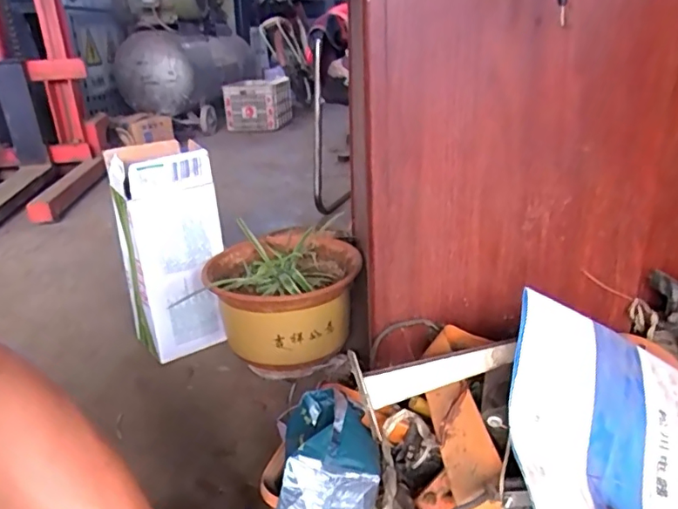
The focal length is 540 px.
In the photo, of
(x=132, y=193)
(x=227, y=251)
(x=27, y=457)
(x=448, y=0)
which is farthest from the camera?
(x=227, y=251)

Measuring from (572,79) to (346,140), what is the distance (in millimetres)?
2011

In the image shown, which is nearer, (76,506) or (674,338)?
(76,506)

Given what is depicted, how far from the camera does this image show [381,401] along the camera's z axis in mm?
537

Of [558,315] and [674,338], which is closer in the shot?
[558,315]

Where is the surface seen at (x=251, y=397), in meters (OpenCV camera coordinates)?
(-0.151, 0.246, 0.926)

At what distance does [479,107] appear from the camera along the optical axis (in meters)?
0.609

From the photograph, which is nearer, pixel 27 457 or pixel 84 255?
pixel 27 457

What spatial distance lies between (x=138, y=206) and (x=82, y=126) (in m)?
1.730

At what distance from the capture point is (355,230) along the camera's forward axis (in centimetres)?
113.1

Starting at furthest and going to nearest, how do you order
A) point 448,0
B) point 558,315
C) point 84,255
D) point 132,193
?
1. point 84,255
2. point 132,193
3. point 448,0
4. point 558,315

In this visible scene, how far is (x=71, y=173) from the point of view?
234.8cm

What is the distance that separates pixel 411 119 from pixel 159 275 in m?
0.581

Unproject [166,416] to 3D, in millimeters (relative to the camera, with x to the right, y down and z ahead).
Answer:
(-293, 275, 914)

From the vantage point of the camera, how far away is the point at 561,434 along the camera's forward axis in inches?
18.09

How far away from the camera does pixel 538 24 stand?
1.880 ft

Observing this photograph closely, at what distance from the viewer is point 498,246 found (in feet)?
2.219

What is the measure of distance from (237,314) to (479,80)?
532 mm

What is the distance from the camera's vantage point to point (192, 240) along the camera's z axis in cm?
97.8

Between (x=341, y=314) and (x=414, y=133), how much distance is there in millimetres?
406

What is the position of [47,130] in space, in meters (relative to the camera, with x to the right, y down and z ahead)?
(-1.257, -0.536, 2.317)

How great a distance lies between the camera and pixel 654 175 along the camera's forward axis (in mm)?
712

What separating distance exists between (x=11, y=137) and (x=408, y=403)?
2.292 metres
